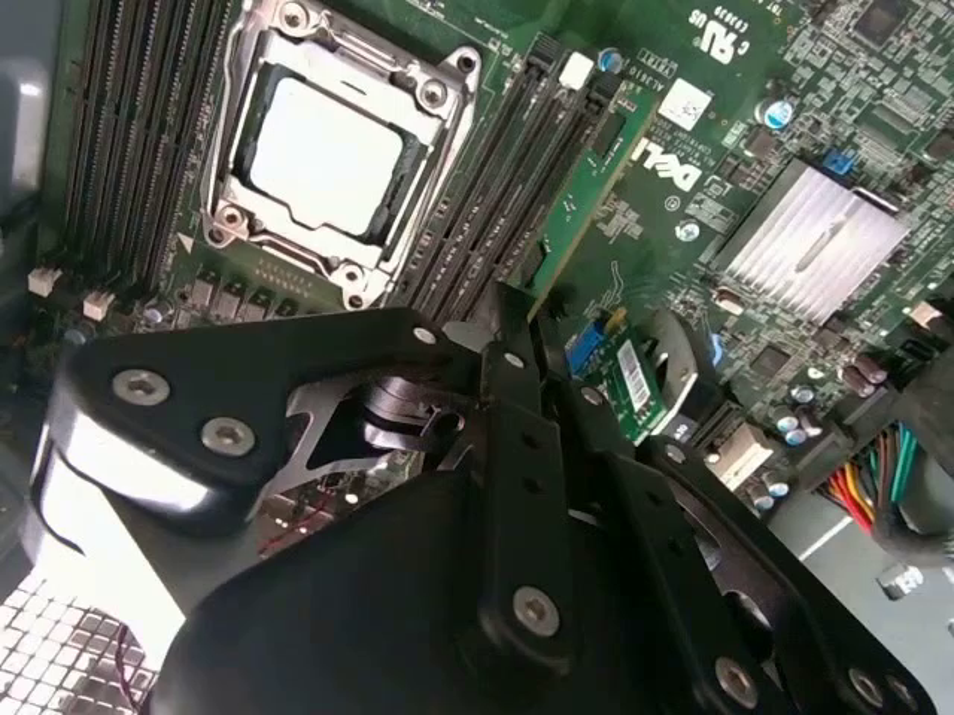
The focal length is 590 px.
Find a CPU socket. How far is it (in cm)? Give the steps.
Position in the image: (343, 130)
Endpoints: (297, 264), (365, 30)
Size in pixels = √((365 − 297)² + (264 − 30)²) = 244 px
Actual size ≈ 8.2 cm
Distance = focal length × actual size / size in pixels = 590 × 8.2 / 244 = 19.8 cm
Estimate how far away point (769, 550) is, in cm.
10.3
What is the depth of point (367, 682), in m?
0.06
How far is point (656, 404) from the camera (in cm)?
16.6
